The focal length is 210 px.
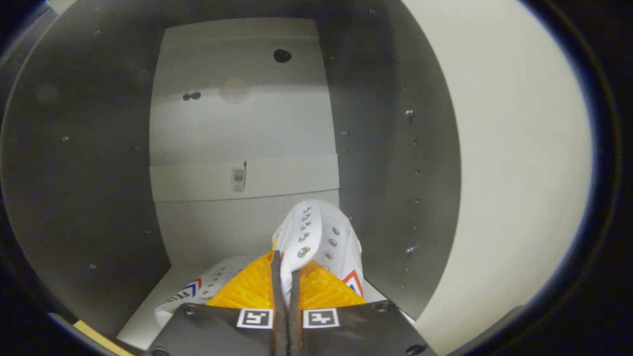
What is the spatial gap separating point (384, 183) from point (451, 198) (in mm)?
105

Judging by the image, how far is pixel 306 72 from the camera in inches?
14.15

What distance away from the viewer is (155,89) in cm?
27.4

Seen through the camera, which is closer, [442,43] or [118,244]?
[442,43]

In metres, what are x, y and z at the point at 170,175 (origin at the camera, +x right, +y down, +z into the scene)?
(-0.247, -0.002, 0.300)

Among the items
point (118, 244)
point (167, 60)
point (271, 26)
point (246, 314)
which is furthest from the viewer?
point (271, 26)

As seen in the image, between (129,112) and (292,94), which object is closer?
(129,112)

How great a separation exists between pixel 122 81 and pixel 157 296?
0.370 metres

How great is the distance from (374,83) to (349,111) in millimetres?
85

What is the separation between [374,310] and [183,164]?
0.355 metres

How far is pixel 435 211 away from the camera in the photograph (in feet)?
0.522

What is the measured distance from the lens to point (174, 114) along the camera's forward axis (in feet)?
0.964

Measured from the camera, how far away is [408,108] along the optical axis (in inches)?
6.96

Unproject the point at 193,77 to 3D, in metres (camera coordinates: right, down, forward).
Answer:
(-0.219, -0.209, 0.297)

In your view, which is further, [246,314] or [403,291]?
[403,291]

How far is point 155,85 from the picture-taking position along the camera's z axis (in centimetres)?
27.3

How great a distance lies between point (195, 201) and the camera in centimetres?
31.8

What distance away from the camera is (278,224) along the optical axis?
0.363 meters

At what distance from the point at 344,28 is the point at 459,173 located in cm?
29.7

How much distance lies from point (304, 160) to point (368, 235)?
181mm

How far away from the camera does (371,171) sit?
0.882 ft

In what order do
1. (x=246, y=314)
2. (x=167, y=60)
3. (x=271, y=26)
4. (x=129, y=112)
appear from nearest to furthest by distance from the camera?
(x=246, y=314)
(x=129, y=112)
(x=167, y=60)
(x=271, y=26)

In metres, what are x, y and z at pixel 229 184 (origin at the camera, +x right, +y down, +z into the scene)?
(-0.145, 0.014, 0.333)
